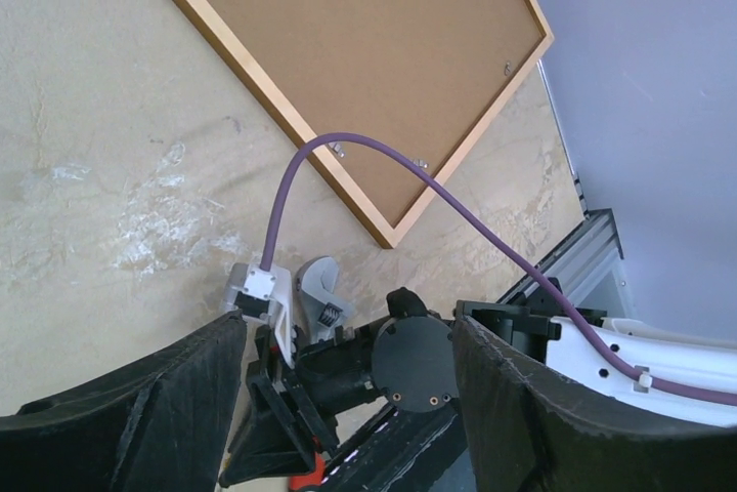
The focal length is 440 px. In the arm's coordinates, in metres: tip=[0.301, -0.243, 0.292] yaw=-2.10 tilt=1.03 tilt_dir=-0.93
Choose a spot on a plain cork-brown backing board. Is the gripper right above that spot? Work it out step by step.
Plain cork-brown backing board: pixel (386, 71)
Spot straight below the gripper: (188, 295)
Error right in the picture ≈ 0.199 m
Error up in the picture ≈ 0.247 m
Picture right, in the arm's axes = (cos(yaw), sin(yaw)) = (cos(-2.10), sin(-2.10)) = (-0.505, -0.863)
Picture up, in the arm's axes = (-sin(yaw), cos(yaw)) = (0.863, -0.505)
Move = error right × picture right + error up × picture up = 0.199 × (-0.505, -0.863) + 0.247 × (0.863, -0.505) = (0.113, -0.296) m
Target = tip + move = (0.301, -0.243) + (0.113, -0.296) = (0.414, -0.539) m
Length of the move = √(0.113² + (-0.296)²) = 0.317 m
Lined up (within 0.02 m)? 0.317 ≥ 0.02, so no
